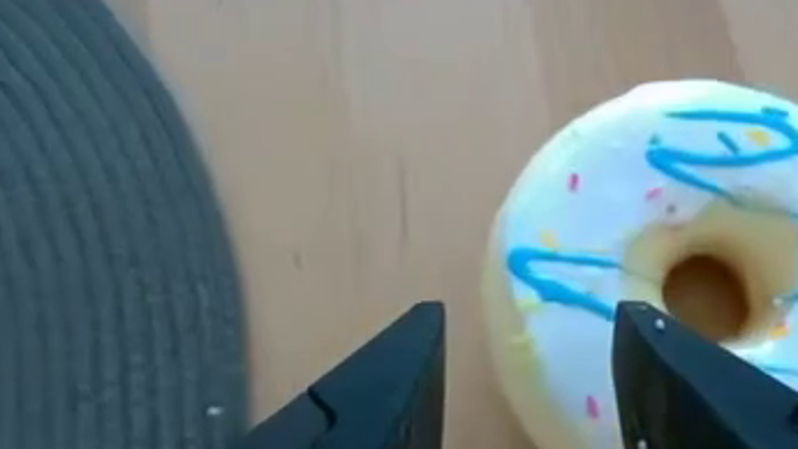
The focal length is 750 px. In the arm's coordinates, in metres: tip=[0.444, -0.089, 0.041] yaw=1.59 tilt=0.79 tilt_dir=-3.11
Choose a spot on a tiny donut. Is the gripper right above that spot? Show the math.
Tiny donut: pixel (697, 174)
Going straight down, the gripper lands at: (528, 364)
Offset right in the picture ≈ 0.031 m
Offset up in the picture ≈ 0.033 m
Picture right, in the arm's axes = (cos(yaw), sin(yaw)) = (cos(1.59), sin(1.59)) = (-0.019, 1.000)
Picture up, in the arm's axes = (-sin(yaw), cos(yaw)) = (-1.000, -0.019)
Move = offset right * picture right + offset up * picture up = 0.031 * (-0.019, 1.000) + 0.033 * (-1.000, -0.019) = (-0.034, 0.030) m
Goal = tip + move = (0.444, -0.089) + (-0.034, 0.030) = (0.410, -0.059) m
Distance to move = sqrt((-0.034)^2 + 0.030^2) = 0.045 m
Lined up (within 0.02 m)? 0.045 >= 0.02, so no
